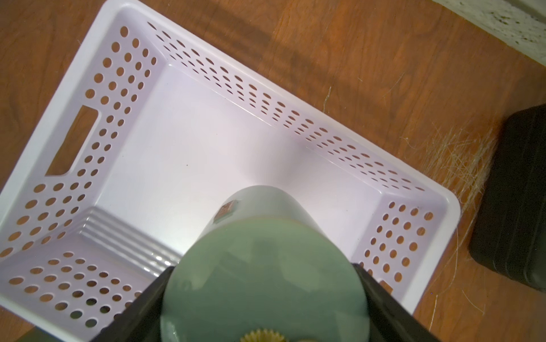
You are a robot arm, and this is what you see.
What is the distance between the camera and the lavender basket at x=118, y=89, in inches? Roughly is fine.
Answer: 7 in
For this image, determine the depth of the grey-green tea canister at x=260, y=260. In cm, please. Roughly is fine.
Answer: 6 cm
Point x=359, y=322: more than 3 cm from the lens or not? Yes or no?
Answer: yes
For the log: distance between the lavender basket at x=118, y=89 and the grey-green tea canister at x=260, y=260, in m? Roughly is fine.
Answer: 0.22 m
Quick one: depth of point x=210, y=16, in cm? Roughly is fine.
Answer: 23 cm
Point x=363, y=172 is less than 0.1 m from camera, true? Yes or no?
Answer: no
